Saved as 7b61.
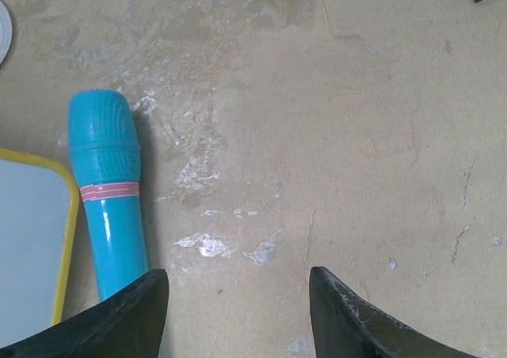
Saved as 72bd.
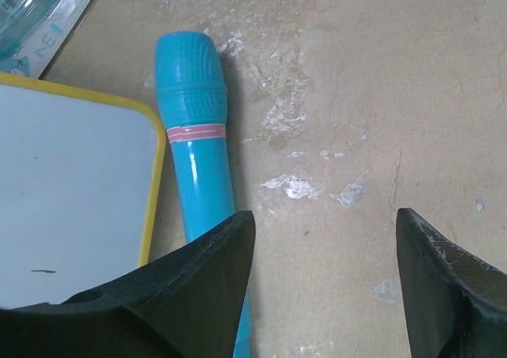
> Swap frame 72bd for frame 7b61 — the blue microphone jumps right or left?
left
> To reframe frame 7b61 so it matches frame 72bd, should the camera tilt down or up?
down
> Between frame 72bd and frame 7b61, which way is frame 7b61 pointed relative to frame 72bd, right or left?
right
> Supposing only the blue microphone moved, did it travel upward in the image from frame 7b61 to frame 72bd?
yes
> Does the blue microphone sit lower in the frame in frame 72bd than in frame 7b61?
no
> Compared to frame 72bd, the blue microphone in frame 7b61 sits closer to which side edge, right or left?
left
